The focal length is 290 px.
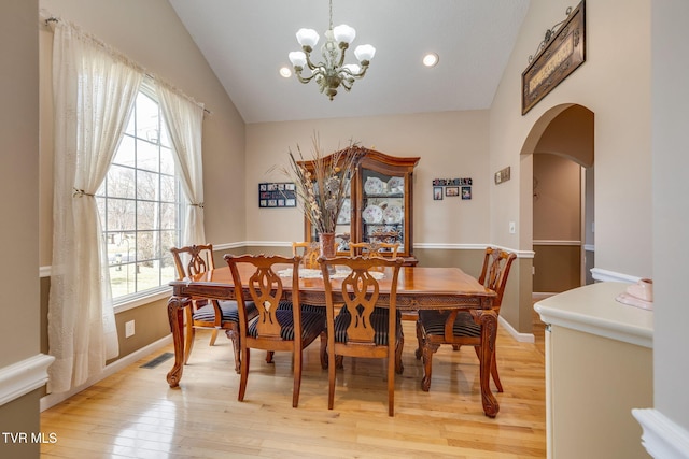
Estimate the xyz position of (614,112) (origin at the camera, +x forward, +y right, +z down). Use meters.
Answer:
(1.58, 1.48, -0.64)

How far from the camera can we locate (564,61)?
6.68ft

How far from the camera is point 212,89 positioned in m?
3.43

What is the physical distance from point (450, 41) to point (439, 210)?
1896 mm

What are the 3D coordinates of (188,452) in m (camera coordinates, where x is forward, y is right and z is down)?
(1.45, -0.78, 1.12)

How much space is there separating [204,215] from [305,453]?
2.59m

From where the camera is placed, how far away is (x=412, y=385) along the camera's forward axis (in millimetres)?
2037

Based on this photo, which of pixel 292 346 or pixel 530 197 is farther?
pixel 530 197

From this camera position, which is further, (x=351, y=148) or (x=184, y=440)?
(x=351, y=148)

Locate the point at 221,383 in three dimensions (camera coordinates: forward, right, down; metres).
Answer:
(2.06, -0.88, 1.10)

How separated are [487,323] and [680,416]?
1.30 m

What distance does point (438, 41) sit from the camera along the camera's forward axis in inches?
119

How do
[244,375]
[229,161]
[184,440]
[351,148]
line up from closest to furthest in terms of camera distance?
[184,440]
[244,375]
[351,148]
[229,161]

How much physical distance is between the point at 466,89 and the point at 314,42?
227cm

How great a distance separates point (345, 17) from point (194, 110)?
181 centimetres

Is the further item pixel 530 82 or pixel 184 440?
pixel 530 82

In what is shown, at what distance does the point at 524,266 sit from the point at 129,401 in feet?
11.2

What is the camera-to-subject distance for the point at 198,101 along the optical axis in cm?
316

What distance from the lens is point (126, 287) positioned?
95.1 inches

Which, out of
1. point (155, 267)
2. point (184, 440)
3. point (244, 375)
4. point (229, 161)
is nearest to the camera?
point (184, 440)

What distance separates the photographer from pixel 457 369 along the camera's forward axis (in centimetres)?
227

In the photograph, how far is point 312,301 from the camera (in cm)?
180

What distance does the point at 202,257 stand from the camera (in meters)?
3.05
